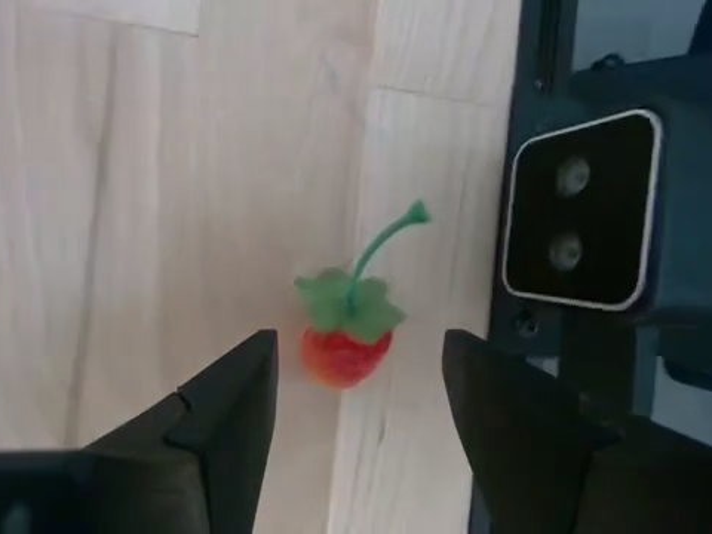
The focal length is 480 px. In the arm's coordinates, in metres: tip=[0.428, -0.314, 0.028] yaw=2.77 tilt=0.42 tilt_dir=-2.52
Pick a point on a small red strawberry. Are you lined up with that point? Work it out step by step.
Small red strawberry: pixel (346, 352)
Spot straight below the gripper: (347, 346)
Error right in the picture ≈ -0.002 m
Error up in the picture ≈ -0.002 m
Picture right, in the arm's axes = (cos(yaw), sin(yaw)) = (cos(2.77), sin(2.77)) = (-0.932, 0.363)
Picture up, in the arm's axes = (-sin(yaw), cos(yaw)) = (-0.363, -0.932)
Move = error right * picture right + error up * picture up = -0.002 * (-0.932, 0.363) + (-0.002) * (-0.363, -0.932) = (0.003, 0.001) m
New position = tip + move = (0.428, -0.314) + (0.003, 0.001) = (0.431, -0.313) m
Distance to move = sqrt(0.003^2 + 0.001^2) = 0.003 m
Lined up (within 0.02 m)? 0.003 < 0.02, so yes
